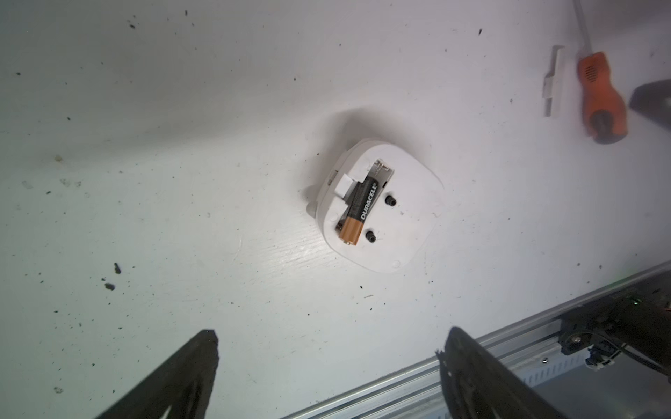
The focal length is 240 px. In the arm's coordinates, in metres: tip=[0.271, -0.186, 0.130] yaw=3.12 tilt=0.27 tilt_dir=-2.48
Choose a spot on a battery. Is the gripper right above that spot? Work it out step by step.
Battery: pixel (354, 210)
Where the gripper would land: (302, 226)
Offset right in the picture ≈ 0.033 m
Offset up in the picture ≈ 0.025 m
Picture right, in the arm's axes = (cos(yaw), sin(yaw)) = (cos(3.12), sin(3.12)) = (-1.000, 0.022)
Picture up, in the arm's axes = (-sin(yaw), cos(yaw)) = (-0.022, -1.000)
Move = offset right × picture right + offset up × picture up = 0.033 × (-1.000, 0.022) + 0.025 × (-0.022, -1.000) = (-0.034, -0.024) m
Goal = tip + move = (0.271, -0.186) + (-0.034, -0.024) = (0.237, -0.210) m
Length of the move = √((-0.034)² + (-0.024)²) = 0.042 m
Lined up (within 0.02 m)? 0.042 ≥ 0.02, so no
